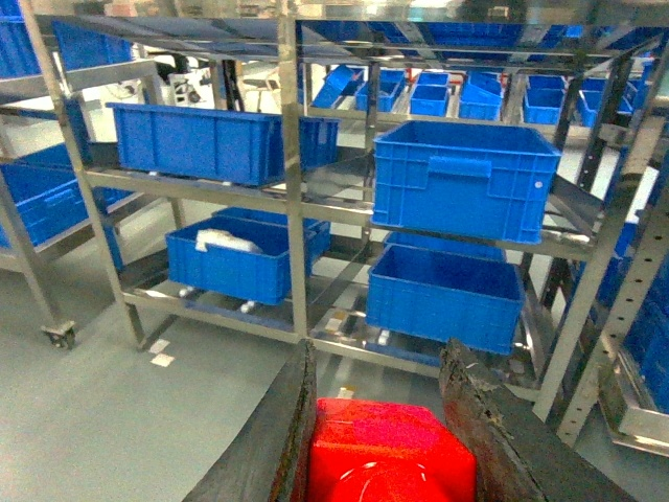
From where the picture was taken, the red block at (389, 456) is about 3.0 inches away.
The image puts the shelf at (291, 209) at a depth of 38.7 inches.
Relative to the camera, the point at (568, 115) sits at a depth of 51.9 inches.
